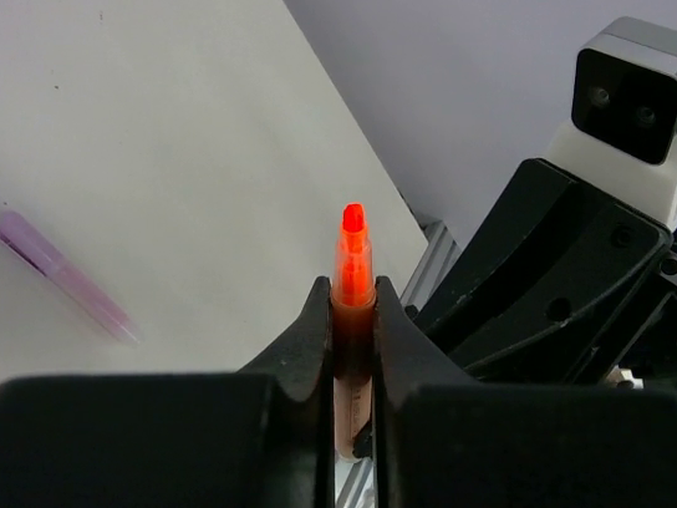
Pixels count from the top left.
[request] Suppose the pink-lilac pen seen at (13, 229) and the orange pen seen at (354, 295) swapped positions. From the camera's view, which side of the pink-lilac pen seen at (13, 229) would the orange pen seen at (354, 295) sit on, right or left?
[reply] left
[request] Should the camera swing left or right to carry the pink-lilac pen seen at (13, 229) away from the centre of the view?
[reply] right
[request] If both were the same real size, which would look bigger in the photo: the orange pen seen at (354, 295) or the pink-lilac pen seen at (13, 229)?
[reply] the orange pen
